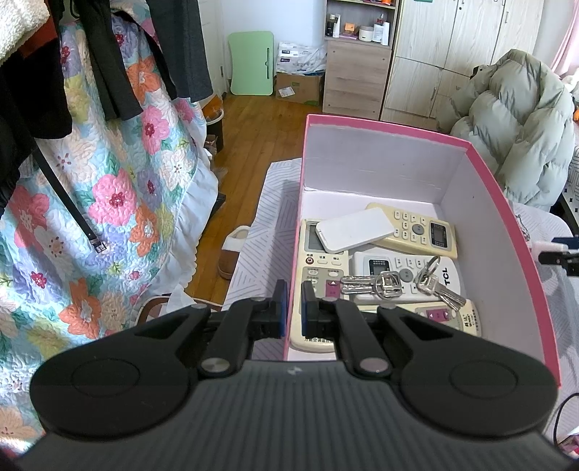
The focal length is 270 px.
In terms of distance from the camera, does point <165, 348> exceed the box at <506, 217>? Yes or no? No.
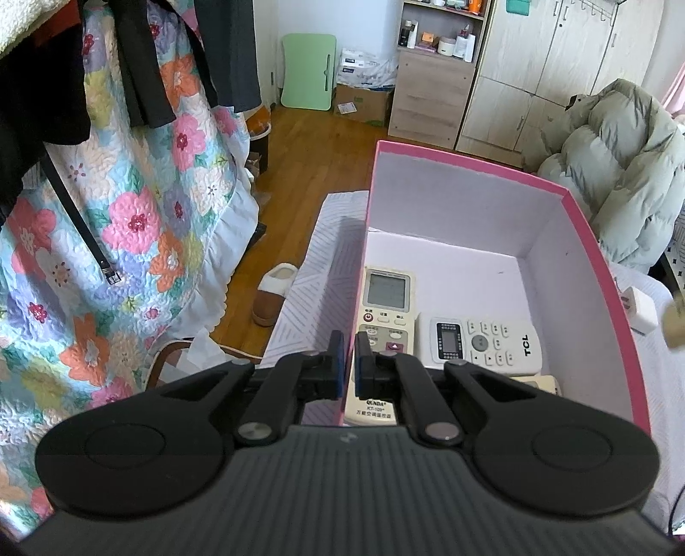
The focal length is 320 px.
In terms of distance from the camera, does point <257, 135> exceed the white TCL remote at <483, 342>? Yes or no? Yes.
